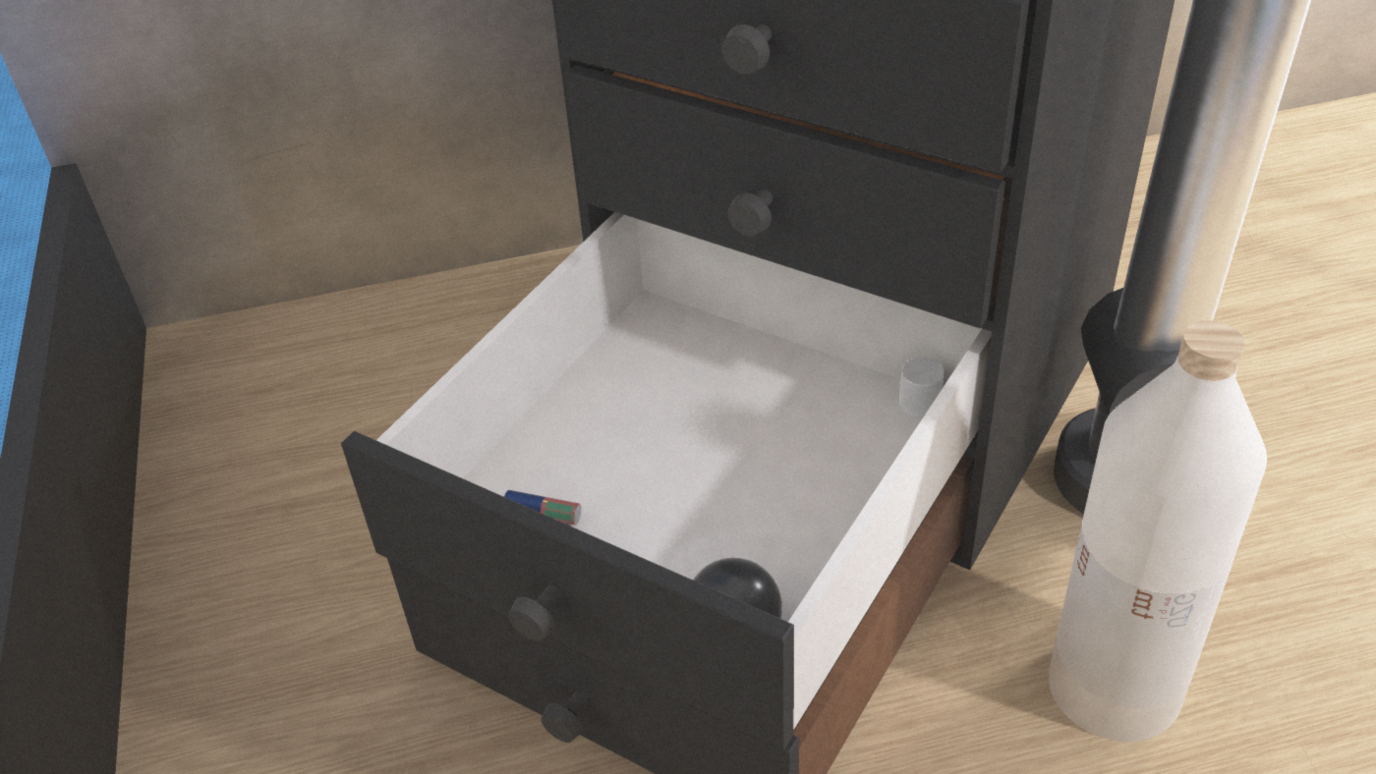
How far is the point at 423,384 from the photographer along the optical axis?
3.838ft

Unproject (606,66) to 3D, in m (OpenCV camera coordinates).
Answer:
(-0.051, -0.204, 0.855)

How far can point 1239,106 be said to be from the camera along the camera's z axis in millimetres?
784

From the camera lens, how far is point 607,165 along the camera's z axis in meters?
0.910

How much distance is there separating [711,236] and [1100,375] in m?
0.297

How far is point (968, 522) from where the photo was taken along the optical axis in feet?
3.145

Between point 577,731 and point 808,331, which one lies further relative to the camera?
point 808,331

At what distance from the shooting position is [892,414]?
93.6 centimetres

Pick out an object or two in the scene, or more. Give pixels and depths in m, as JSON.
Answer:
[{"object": "battery", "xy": [548, 506], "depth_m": 0.871}, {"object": "bottle", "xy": [1158, 541], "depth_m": 0.749}]

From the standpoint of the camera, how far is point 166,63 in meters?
1.086

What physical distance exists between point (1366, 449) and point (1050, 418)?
0.806 feet

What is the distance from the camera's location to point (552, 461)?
3.016ft

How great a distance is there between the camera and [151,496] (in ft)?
3.568

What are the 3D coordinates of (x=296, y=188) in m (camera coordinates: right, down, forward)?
(-0.346, -0.176, 1.189)

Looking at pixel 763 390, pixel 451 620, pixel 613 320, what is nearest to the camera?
pixel 451 620

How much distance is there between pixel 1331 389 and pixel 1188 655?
1.298 feet

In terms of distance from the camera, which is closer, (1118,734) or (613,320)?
(1118,734)

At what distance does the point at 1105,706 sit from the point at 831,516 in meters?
0.213
